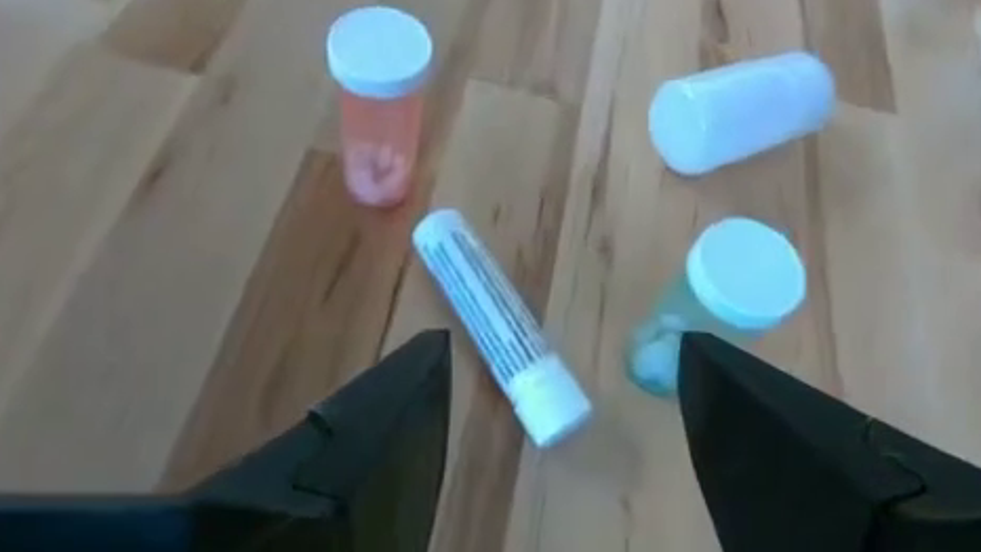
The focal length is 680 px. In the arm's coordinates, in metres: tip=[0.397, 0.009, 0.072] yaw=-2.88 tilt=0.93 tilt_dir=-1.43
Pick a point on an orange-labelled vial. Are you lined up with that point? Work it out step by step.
Orange-labelled vial: at (377, 47)
Where the gripper would land if lowered straight down: (503, 489)
Error right in the picture ≈ -0.042 m
Error up in the picture ≈ 0.091 m
Picture right, in the arm's axes = (cos(yaw), sin(yaw)) = (cos(-2.88), sin(-2.88)) = (-0.966, -0.259)
Picture up, in the arm's axes = (-sin(yaw), cos(yaw)) = (0.259, -0.966)
Move = error right · picture right + error up · picture up = -0.042 · (-0.966, -0.259) + 0.091 · (0.259, -0.966) = (0.064, -0.077) m
Target = tip + move = (0.397, 0.009) + (0.064, -0.077) = (0.461, -0.068) m
Length of the move = √(0.064² + (-0.077)²) = 0.100 m
Lined up (within 0.02 m)? 0.100 ≥ 0.02, so no
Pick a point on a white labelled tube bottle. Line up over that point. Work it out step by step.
White labelled tube bottle: at (533, 376)
Where the gripper would land if lowered straight down: (503, 489)
Error right in the picture ≈ 0.006 m
Error up in the picture ≈ 0.027 m
Picture right, in the arm's axes = (cos(yaw), sin(yaw)) = (cos(-2.88), sin(-2.88)) = (-0.966, -0.259)
Picture up, in the arm's axes = (-sin(yaw), cos(yaw)) = (0.259, -0.966)
Move = error right · picture right + error up · picture up = 0.006 · (-0.966, -0.259) + 0.027 · (0.259, -0.966) = (0.001, -0.028) m
Target = tip + move = (0.397, 0.009) + (0.001, -0.028) = (0.398, -0.019) m
Length of the move = √(0.001² + (-0.028)²) = 0.028 m
Already lined up (within 0.02 m)? 0.028 ≥ 0.02, so no
